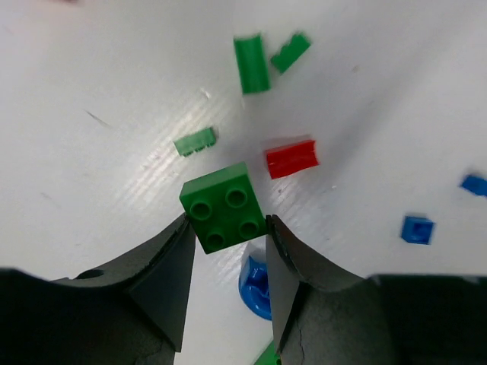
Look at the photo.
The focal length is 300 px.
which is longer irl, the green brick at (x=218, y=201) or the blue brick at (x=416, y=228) green brick
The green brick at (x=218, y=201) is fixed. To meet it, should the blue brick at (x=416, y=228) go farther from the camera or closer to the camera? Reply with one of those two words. closer
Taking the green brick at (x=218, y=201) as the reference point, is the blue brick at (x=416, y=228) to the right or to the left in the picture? right
